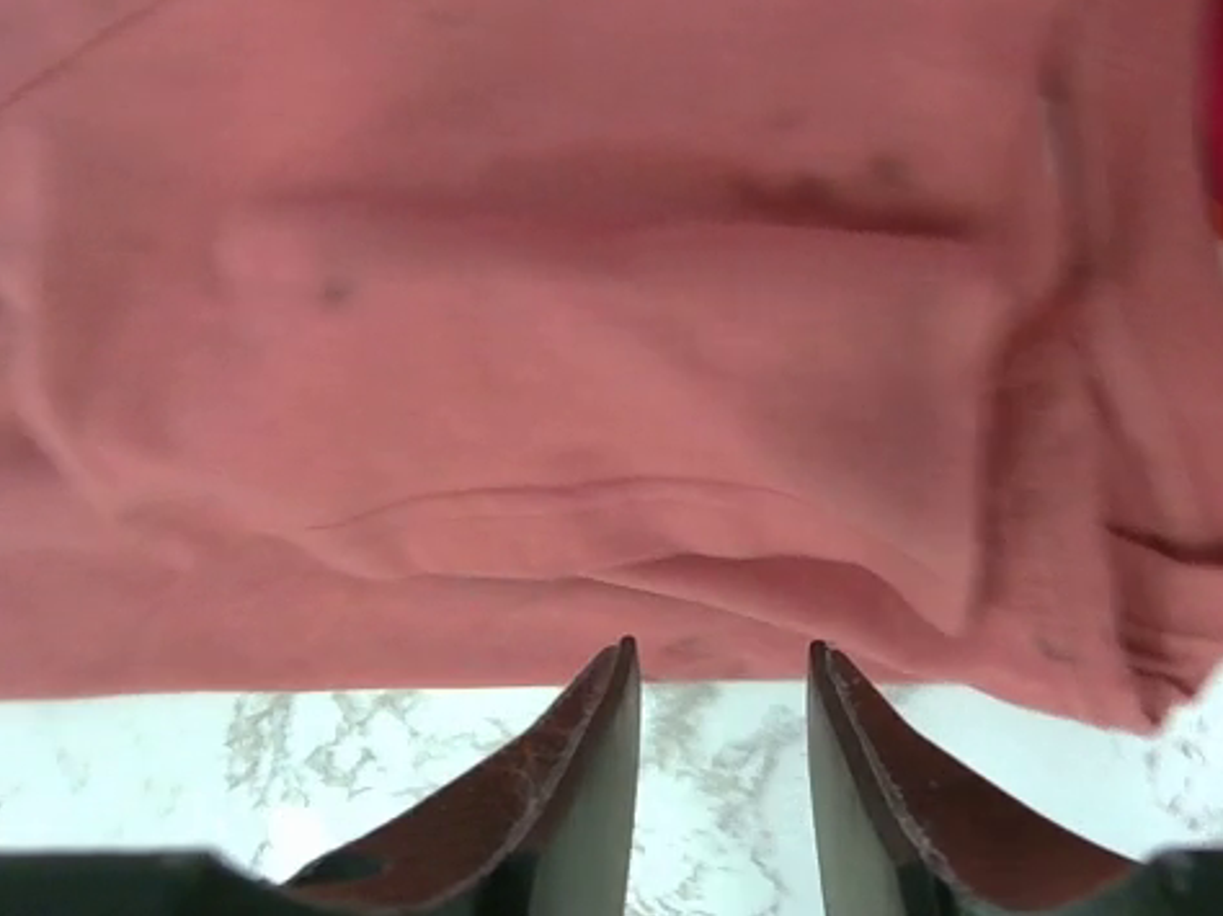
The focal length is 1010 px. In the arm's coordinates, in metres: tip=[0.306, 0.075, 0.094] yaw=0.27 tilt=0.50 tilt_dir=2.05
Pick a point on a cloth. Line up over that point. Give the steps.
Cloth: pixel (494, 295)
Spot straight below the gripper: (757, 511)
Offset right in the image ≈ -0.044 m
Offset up in the image ≈ 0.048 m
Image right, in the arm's axes = (cos(yaw), sin(yaw)) = (cos(0.27), sin(0.27)) = (0.964, 0.267)
Image up, in the arm's axes = (-sin(yaw), cos(yaw)) = (-0.267, 0.964)
Move = offset right × image right + offset up × image up = -0.044 × (0.964, 0.267) + 0.048 × (-0.267, 0.964) = (-0.055, 0.035) m
Target = tip + move = (0.306, 0.075) + (-0.055, 0.035) = (0.251, 0.110) m
Distance to move = √((-0.055)² + 0.035²) = 0.065 m
Already lined up (within 0.02 m)? 0.065 ≥ 0.02, so no
